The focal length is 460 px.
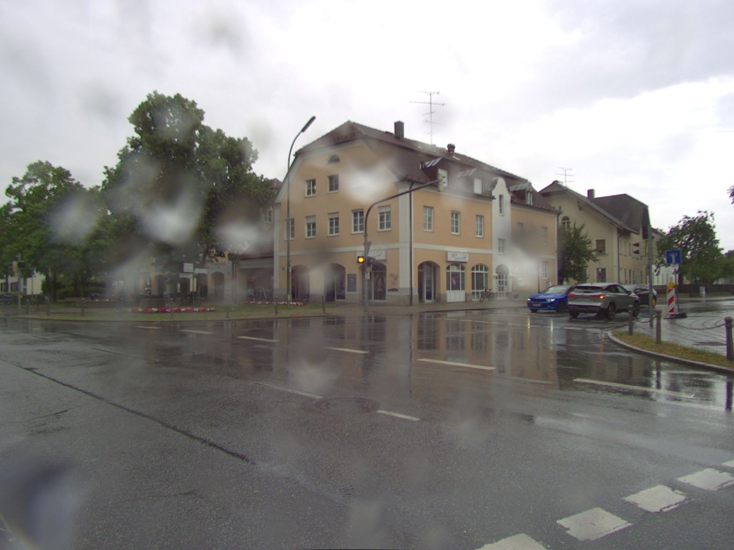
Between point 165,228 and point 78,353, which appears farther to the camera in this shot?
point 165,228

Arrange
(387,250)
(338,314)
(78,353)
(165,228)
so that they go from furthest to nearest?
(387,250) → (165,228) → (338,314) → (78,353)

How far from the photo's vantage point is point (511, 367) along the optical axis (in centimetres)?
3722

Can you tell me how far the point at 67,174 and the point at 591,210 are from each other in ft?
200

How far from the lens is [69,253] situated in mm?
37642

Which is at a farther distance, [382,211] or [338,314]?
[382,211]

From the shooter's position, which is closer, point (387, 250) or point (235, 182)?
point (235, 182)

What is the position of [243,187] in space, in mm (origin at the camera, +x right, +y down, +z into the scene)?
(-7476, -5153, 27592)

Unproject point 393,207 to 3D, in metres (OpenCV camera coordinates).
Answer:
(1.77, -4.34, 30.36)

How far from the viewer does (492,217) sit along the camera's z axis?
3635 cm

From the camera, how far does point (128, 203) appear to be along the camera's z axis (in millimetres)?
26669

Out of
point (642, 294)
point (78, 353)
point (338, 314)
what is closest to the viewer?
point (78, 353)

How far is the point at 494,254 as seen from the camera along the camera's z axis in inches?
1433

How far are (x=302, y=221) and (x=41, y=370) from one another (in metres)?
28.1

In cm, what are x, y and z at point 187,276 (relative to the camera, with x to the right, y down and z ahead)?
(-1087, 8, 2745)

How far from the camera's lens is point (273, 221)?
144 ft

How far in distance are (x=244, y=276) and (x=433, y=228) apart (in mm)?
18383

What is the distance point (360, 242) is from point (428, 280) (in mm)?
5507

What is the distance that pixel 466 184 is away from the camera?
3511 centimetres

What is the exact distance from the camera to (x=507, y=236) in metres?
37.8

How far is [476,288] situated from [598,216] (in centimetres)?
2874

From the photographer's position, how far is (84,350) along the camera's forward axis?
33.7 feet

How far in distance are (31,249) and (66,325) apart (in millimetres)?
23051
